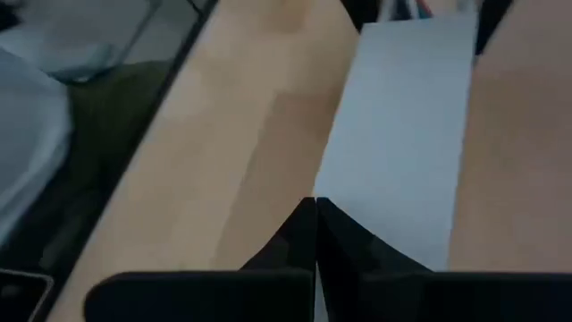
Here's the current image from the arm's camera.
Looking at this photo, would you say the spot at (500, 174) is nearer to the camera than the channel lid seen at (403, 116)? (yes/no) no
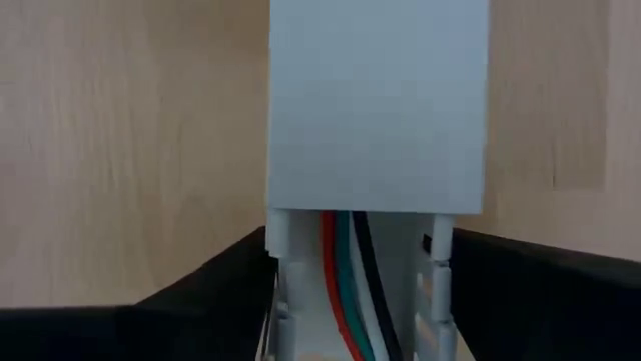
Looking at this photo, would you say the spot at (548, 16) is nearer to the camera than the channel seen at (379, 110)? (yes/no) no
